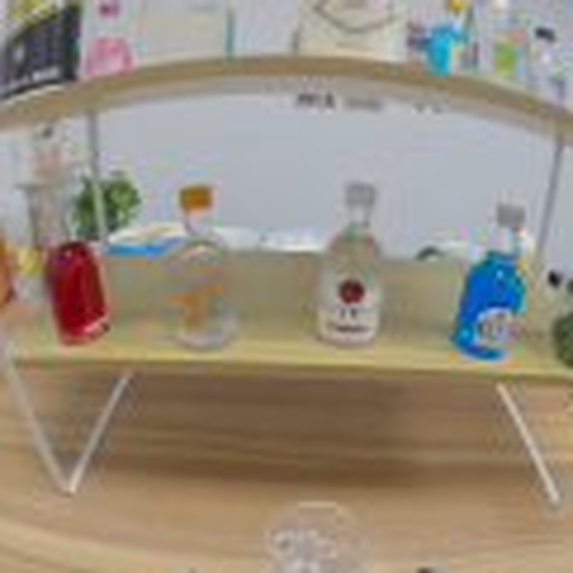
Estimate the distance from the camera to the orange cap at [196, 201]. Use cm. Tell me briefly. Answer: About 22.0 centimeters from the camera.
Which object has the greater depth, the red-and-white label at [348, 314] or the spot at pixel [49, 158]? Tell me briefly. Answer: the spot at pixel [49, 158]
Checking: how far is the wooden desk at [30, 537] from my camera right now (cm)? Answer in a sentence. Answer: I'd say 26.3 centimeters.
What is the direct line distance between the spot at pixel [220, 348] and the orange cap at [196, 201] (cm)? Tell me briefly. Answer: About 9.2 centimeters apart.
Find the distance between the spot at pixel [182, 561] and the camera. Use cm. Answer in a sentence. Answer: I'd say 26.2 centimeters.
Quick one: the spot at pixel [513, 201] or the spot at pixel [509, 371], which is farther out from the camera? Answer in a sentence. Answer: I think the spot at pixel [513, 201].
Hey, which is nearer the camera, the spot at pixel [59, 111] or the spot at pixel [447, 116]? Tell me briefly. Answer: Should be the spot at pixel [59, 111].
